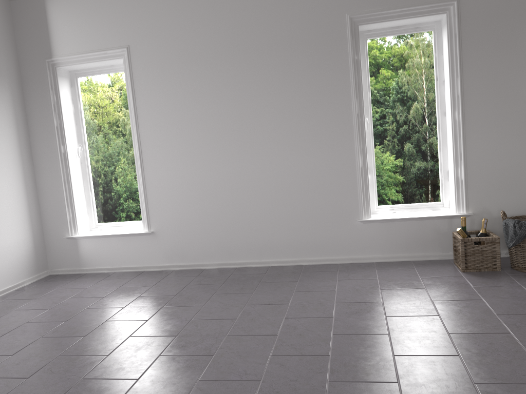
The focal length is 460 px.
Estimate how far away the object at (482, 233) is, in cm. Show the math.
Edges: (487, 219), (478, 245)
Physical size ≈ 21.9 cm
Size in pixels = √((487 − 478)² + (245 − 219)²) = 28 px
Depth = focal length × physical size / size in pixels = 460 × 21.9 / 28 = 359.8 cm
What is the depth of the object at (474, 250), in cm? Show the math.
Edges: (453, 251), (496, 251)
Physical size ≈ 32.8 cm
Size in pixels = 496 − 453 = 43 px
Depth = focal length × physical size / size in pixels = 460 × 32.8 / 43 = 350.9 cm
